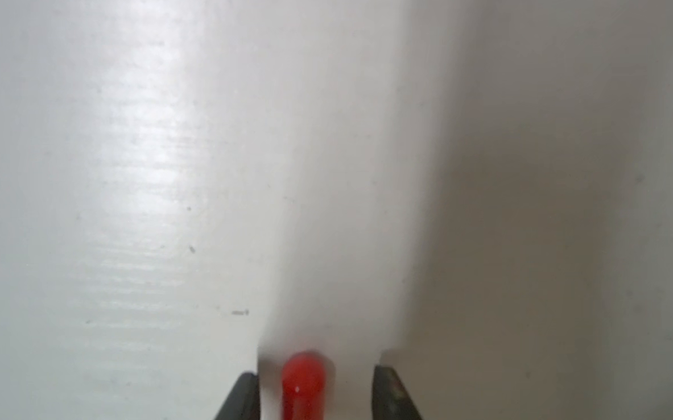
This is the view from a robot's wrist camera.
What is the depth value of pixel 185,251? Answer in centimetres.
approx. 9.0 centimetres

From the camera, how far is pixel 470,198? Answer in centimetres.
approx. 9.1 centimetres

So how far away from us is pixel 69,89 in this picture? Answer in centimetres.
approx. 7.4 centimetres

